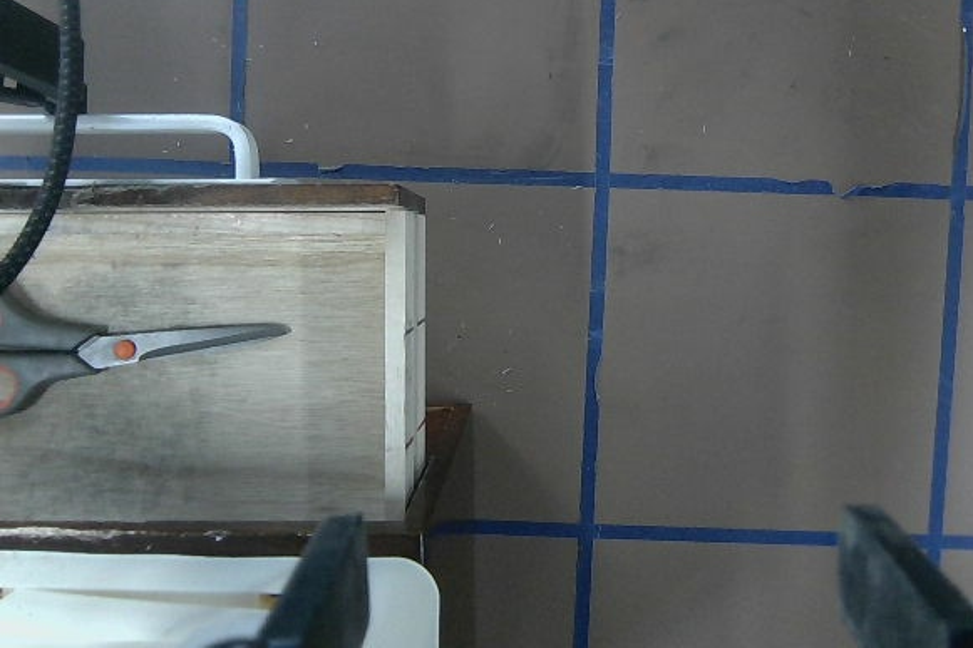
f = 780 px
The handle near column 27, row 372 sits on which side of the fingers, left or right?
Left.
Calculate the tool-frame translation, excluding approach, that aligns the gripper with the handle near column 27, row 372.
10.4 inches to the left / 1.0 inches down.
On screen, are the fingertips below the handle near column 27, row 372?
Yes.
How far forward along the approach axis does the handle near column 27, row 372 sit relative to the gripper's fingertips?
8.4 inches.
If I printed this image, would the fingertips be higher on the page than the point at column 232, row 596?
Yes.
